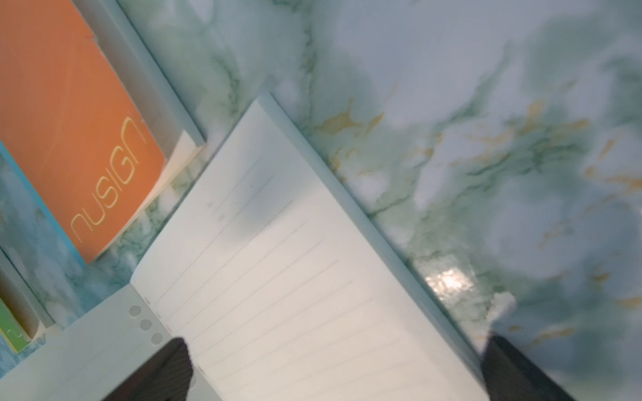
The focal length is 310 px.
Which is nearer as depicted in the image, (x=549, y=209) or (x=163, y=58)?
(x=549, y=209)

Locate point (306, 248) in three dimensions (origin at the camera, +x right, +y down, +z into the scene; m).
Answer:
(-0.005, 0.016, 0.113)

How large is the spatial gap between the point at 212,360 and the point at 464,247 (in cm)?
14.2

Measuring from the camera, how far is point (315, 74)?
0.090 m

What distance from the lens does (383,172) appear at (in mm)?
91

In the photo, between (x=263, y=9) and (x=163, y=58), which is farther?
(x=163, y=58)

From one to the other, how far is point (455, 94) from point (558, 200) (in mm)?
35

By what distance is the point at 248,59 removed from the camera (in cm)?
9.7

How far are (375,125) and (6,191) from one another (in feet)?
0.846

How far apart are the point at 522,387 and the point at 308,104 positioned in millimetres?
88

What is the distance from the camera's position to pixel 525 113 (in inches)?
2.80

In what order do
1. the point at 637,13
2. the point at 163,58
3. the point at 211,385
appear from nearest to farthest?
the point at 637,13 → the point at 163,58 → the point at 211,385

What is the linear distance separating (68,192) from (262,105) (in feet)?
0.450

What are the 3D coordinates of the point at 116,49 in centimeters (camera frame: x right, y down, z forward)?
(-7.7, -5.3, 11.2)

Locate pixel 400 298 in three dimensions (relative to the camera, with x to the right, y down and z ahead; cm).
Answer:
(2.7, 3.0, 10.4)

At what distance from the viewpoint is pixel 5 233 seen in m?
0.236

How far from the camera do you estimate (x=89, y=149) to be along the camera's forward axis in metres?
0.144

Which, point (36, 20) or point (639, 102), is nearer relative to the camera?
point (639, 102)

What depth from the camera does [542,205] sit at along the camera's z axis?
0.077 metres

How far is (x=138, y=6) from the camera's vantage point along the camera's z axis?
0.351ft

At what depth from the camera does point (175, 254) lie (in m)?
0.149

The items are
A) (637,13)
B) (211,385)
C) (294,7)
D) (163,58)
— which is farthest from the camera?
(211,385)

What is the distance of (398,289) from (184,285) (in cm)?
10.6
